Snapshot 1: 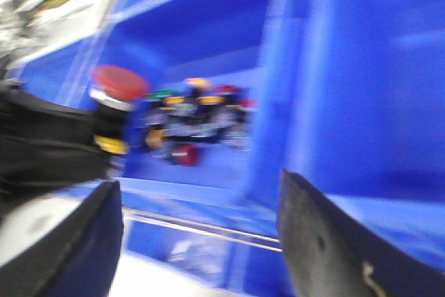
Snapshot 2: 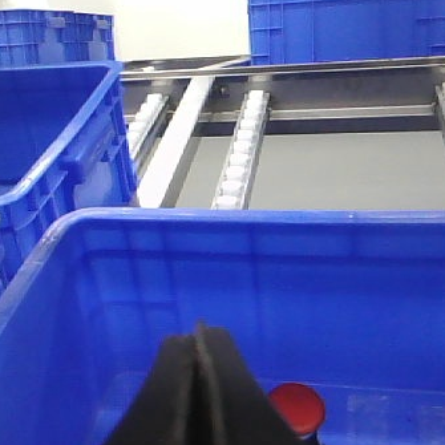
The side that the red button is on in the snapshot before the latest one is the left.
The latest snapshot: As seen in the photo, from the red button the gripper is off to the left.
